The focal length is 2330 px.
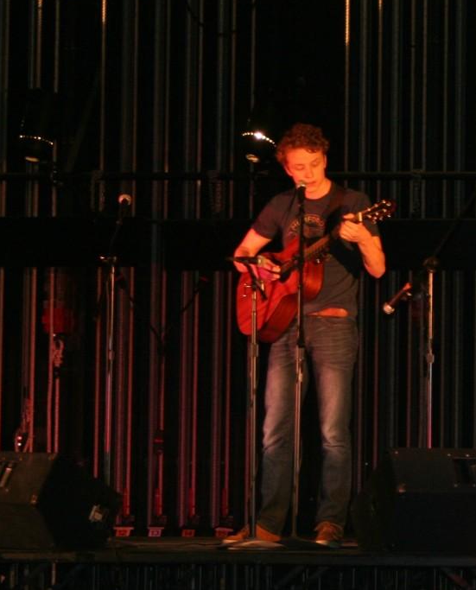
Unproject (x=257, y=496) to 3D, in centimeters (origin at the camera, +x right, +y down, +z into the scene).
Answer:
(11, 113, 1313)

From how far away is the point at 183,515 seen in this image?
12.9 metres

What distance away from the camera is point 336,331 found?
34.2 ft

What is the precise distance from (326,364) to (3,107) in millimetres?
4044

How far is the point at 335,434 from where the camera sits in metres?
10.3

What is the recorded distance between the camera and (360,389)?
13.0m

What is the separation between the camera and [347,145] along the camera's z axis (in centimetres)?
1335

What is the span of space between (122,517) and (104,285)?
4.26 feet

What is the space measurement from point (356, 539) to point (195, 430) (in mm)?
2254

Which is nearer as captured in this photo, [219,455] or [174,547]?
[174,547]

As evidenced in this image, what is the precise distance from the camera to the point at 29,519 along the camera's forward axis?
9877 millimetres

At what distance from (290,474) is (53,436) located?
291 cm

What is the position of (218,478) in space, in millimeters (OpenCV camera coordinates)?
(-111, 1021, 12981)

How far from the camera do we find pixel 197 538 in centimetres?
1177

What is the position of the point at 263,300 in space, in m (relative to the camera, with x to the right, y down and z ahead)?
(0.12, 0.02, 10.62)

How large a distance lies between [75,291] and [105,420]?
1671 millimetres

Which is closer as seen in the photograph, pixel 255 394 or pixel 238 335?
pixel 255 394

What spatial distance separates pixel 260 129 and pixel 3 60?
7.52 ft

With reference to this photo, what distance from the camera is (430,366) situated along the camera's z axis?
11.2 meters

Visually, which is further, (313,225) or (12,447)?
(12,447)

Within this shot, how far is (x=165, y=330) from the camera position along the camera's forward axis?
43.4ft
